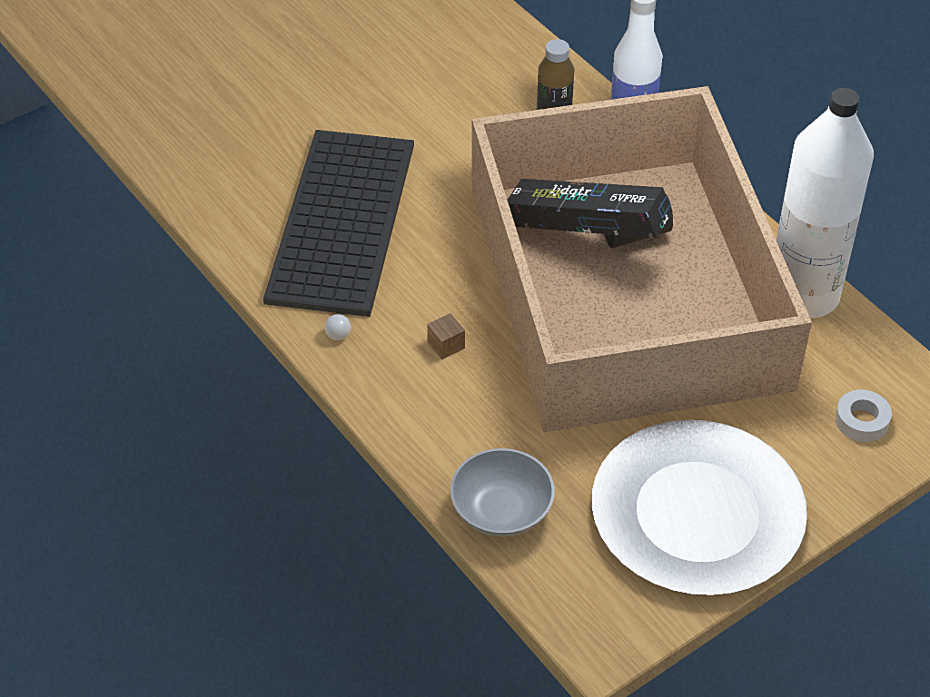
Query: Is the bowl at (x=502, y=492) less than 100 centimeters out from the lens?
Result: nope
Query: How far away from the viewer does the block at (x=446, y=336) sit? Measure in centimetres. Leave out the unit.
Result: 210
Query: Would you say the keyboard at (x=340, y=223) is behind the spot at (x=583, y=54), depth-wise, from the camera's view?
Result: nope
